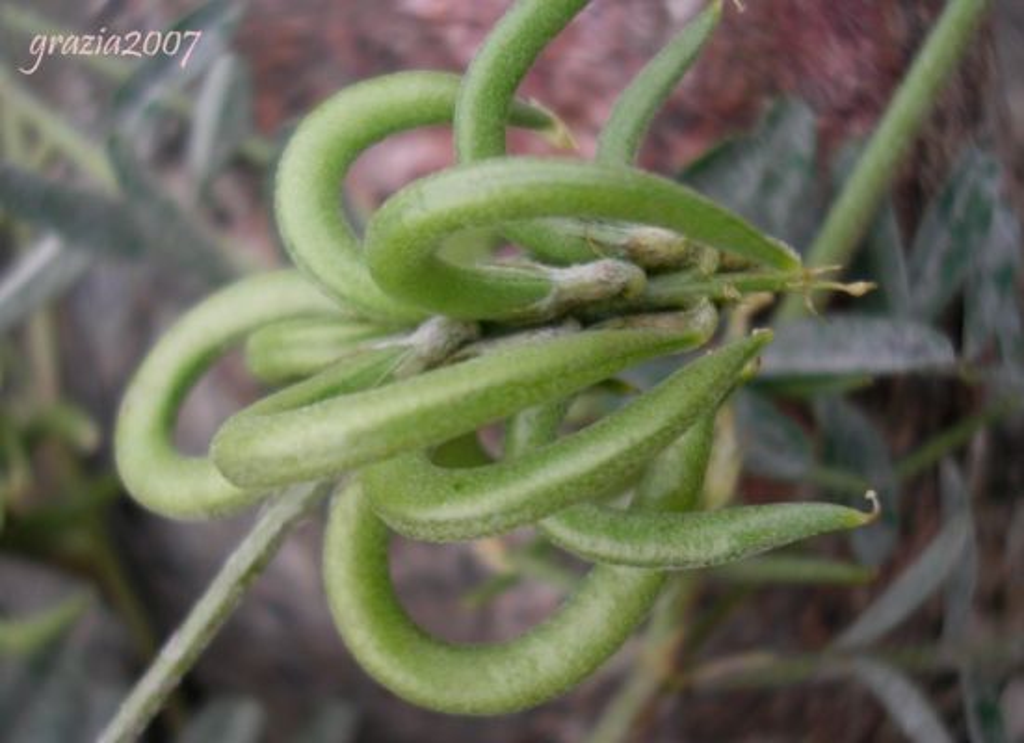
* **farther one between the blurry green leaf seen at 853,348 and the green seed pod seen at 417,407:** the blurry green leaf
* **the blurry green leaf seen at 853,348 ↔ the green seed pod seen at 417,407 distance:** 0.041 m
* **pixel 381,424 camera depth:** 0.074 m
* **depth at pixel 512,500:** 0.078 m
* **depth at pixel 47,101:** 0.143 m
* **pixel 512,500 ↔ pixel 381,424 distance:** 0.007 m
* **pixel 448,422 distance to camera:** 0.075 m
* **pixel 448,422 / pixel 47,101 distance:** 0.080 m
